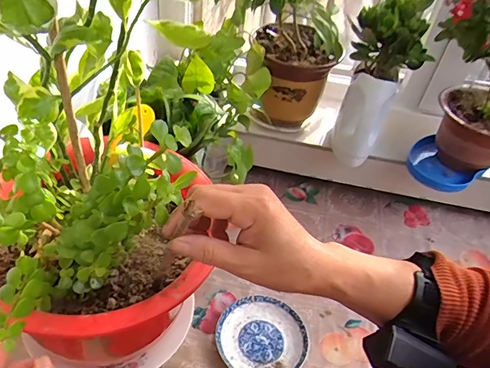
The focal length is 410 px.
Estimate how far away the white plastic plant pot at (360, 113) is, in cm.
83.2
